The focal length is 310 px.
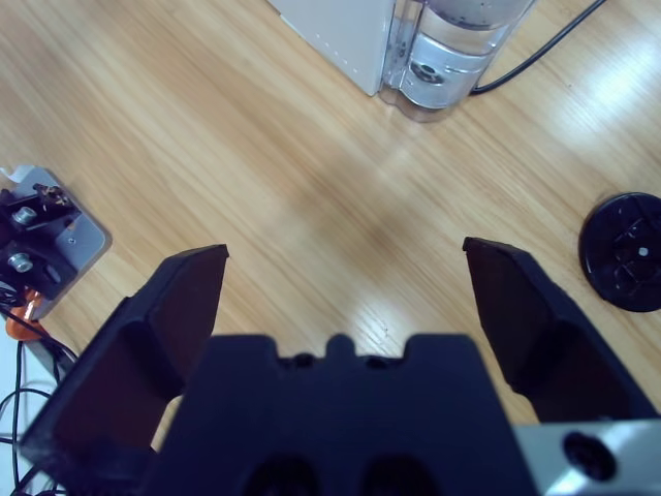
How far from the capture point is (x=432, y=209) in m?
0.289

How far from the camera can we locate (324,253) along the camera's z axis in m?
0.288

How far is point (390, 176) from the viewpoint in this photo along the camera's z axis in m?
0.291

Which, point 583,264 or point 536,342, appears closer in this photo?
point 536,342

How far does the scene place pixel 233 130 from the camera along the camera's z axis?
296 millimetres

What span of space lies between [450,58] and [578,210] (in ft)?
0.622

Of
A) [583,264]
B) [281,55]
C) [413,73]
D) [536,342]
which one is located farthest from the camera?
[281,55]

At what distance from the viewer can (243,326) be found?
11.21 inches

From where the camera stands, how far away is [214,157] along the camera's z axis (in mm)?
295

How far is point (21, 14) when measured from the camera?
1.012 ft

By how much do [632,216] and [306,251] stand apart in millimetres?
302

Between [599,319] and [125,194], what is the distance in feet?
1.515

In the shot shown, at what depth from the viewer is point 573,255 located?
0.284 m

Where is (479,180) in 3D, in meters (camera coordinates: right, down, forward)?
(0.133, -0.078, 0.290)

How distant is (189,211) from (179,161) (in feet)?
0.163

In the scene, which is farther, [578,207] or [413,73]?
[578,207]

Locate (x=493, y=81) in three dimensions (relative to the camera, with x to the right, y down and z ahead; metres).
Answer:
(0.149, -0.176, 0.294)

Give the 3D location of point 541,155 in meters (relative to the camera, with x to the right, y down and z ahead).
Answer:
(0.192, -0.102, 0.290)

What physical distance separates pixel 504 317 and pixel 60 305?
373 millimetres

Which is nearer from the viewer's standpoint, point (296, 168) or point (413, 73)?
point (413, 73)

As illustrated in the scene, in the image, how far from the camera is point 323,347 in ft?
0.930

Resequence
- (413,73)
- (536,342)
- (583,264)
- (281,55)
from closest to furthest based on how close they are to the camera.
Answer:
(536,342), (413,73), (583,264), (281,55)
